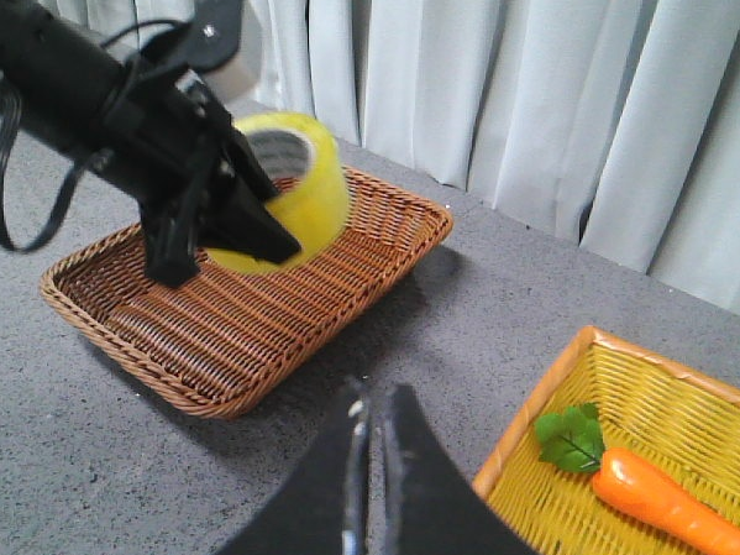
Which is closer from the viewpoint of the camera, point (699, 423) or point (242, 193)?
point (242, 193)

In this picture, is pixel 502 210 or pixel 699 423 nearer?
pixel 699 423

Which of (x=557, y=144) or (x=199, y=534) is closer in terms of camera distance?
(x=199, y=534)

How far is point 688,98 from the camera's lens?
549 millimetres

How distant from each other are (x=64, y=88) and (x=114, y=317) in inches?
12.99

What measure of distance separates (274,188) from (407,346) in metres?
0.244

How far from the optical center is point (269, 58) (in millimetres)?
888

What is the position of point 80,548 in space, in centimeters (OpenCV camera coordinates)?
(-19.3, 18.1, 41.2)

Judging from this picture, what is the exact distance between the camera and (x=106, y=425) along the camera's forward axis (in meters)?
0.485

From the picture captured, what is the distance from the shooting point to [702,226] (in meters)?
0.613

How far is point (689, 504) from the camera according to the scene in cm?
40.6

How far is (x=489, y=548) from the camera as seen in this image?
0.214 ft

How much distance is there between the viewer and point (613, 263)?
677 mm

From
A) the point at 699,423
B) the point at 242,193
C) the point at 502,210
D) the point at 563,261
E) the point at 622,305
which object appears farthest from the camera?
the point at 502,210

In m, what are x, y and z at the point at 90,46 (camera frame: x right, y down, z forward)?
(-0.129, -0.107, 0.279)

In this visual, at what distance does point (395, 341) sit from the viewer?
1.869 ft

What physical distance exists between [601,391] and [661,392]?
44 millimetres

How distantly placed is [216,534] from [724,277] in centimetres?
53.3

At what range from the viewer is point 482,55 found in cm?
66.8

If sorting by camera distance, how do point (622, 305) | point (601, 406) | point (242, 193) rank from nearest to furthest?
1. point (242, 193)
2. point (601, 406)
3. point (622, 305)

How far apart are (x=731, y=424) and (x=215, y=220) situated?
0.395 m

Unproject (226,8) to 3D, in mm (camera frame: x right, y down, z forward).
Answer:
(-68, -127, 285)

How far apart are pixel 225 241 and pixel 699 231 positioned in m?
0.497
